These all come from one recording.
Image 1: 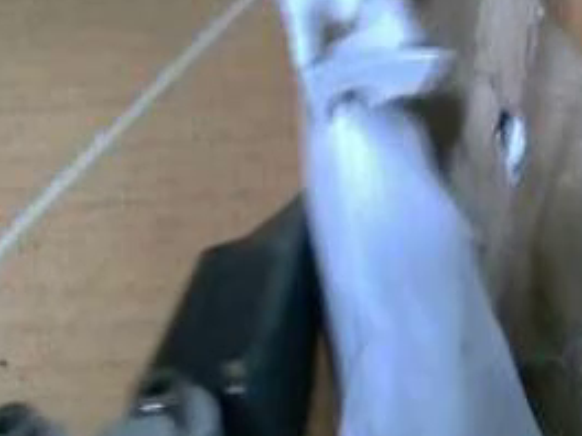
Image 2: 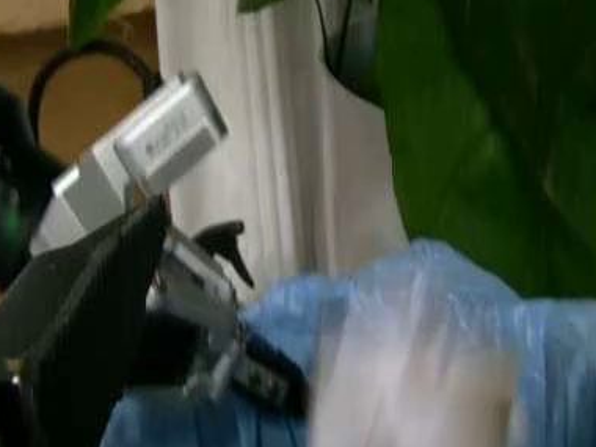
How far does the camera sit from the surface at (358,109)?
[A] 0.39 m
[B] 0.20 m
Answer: A
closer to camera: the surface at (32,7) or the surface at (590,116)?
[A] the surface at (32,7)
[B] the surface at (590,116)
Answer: B
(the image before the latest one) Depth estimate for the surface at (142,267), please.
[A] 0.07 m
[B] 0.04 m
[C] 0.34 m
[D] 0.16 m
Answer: D
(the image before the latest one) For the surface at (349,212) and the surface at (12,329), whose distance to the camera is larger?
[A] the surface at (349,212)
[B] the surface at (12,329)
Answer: B
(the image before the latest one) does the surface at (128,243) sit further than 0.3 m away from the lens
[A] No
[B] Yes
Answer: A
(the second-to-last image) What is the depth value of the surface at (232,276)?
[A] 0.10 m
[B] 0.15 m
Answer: A
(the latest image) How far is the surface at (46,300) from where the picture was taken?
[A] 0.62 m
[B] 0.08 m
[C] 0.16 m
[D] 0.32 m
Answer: B
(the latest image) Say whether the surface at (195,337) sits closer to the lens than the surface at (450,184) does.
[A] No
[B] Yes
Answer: B
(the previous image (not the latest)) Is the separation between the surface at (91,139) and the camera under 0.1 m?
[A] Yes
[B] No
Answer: B
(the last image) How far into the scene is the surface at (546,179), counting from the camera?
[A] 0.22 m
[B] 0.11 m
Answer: A
